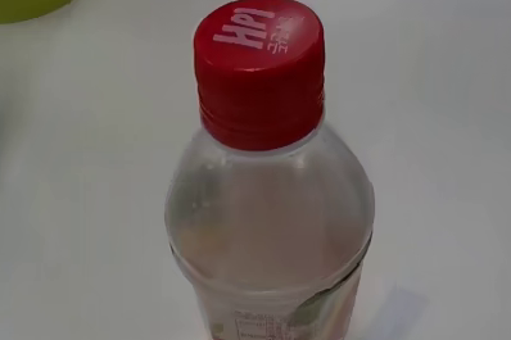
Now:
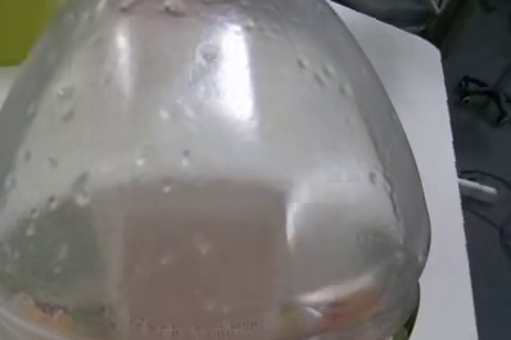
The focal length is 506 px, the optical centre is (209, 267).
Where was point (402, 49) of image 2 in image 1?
out of view
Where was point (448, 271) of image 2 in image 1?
[500, 27]
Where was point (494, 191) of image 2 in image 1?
out of view
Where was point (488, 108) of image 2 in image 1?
out of view
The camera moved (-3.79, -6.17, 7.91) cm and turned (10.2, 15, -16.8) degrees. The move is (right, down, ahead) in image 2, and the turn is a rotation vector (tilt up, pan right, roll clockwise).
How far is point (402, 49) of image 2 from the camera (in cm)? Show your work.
Same point in image 1: out of view, so can't triangulate
Depth by eye: about 74.8 cm
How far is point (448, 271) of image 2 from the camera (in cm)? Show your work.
Same point in image 1: (500, 27)
Lens distortion: small
With the camera's turn undone = (500, 27) rotated by (-10.2, -15, 16.8) degrees = (370, 209)
Parallax in x = 370 - 448 = -78 px
Pixels from centre = 370 - 209 = 161 px
Depth = (focal length * move right - pixels from centre * move ahead) / parallax = (506 * (-3.79) - 161 * 7.91) / (-78) = (-1917.74 - 1273.51) / (-78) = -3191.25 / (-78) = 40.9 cm
